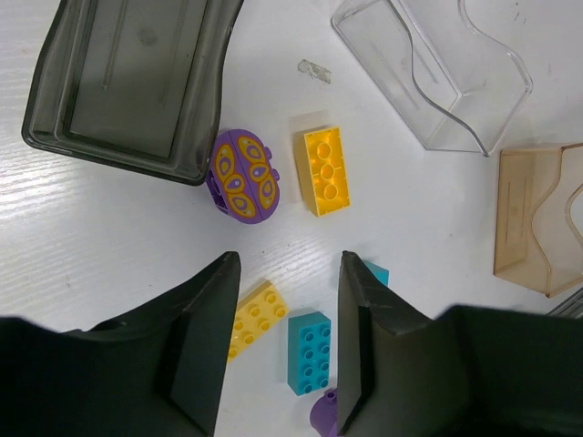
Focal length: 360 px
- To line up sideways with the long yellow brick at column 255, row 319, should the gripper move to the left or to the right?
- left
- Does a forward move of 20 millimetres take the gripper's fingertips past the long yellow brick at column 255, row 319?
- no
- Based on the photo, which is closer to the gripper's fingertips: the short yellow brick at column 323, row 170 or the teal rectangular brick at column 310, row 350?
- the short yellow brick
